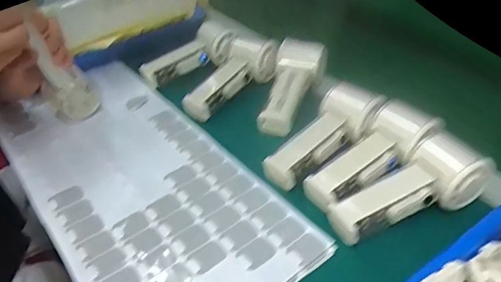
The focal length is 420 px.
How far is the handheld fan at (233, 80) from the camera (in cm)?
56.4
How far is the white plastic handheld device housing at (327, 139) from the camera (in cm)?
46.4
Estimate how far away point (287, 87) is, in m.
0.525
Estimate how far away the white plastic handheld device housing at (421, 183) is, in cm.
40.3
